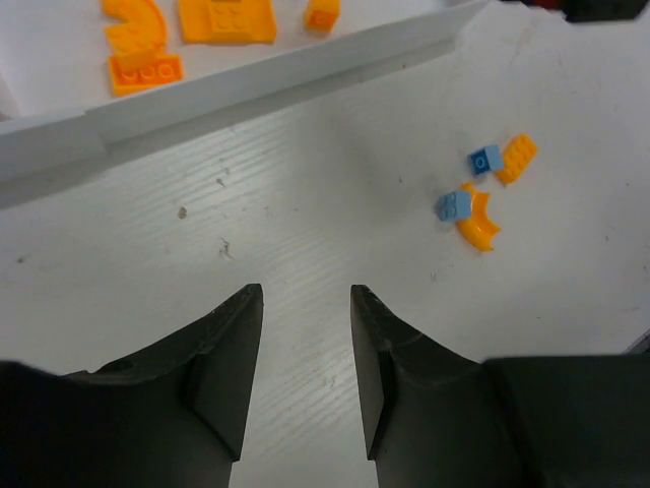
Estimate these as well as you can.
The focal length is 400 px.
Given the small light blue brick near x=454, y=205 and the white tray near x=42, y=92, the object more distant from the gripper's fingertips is the white tray.
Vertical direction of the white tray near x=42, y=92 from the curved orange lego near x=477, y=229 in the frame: up
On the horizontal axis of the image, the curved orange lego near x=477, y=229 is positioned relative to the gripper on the right.
